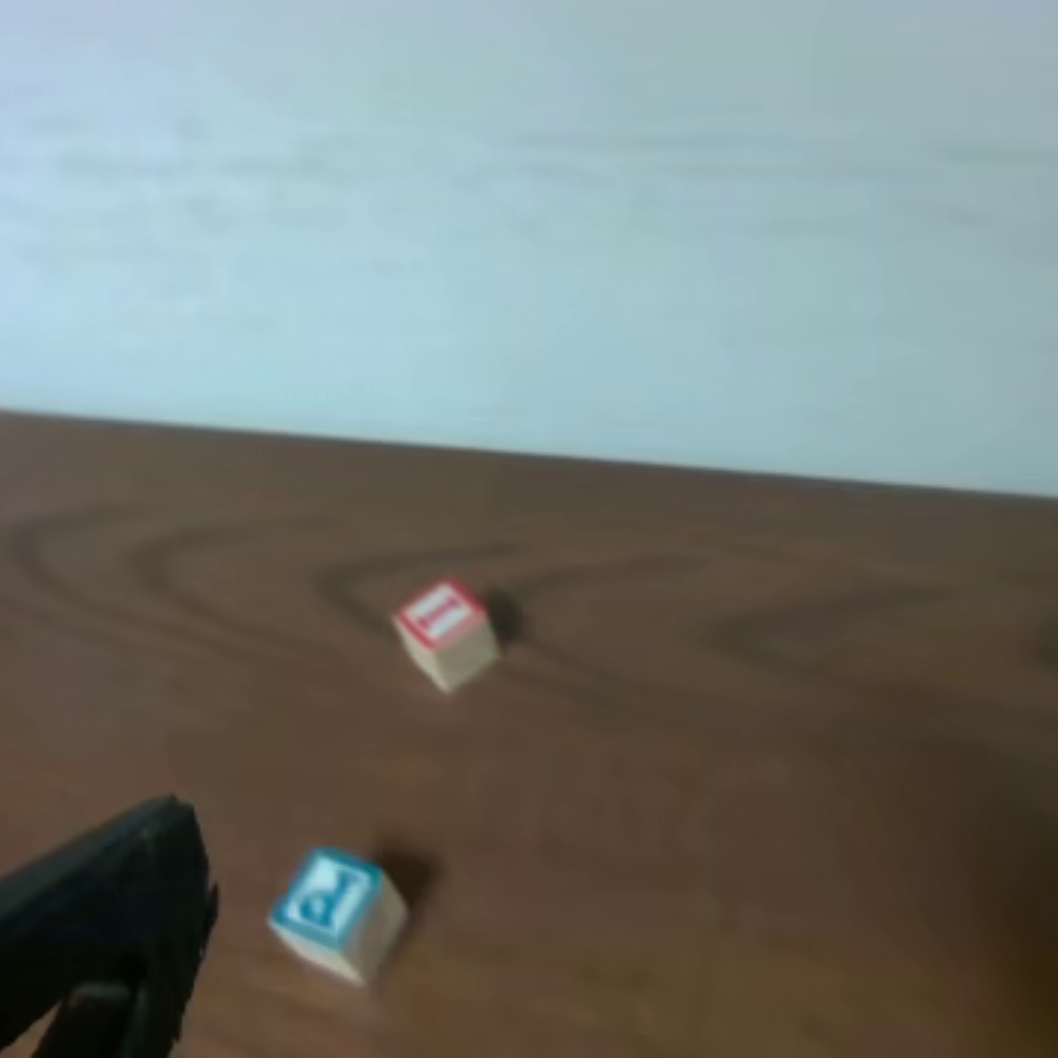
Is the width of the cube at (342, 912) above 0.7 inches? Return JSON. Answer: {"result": true}
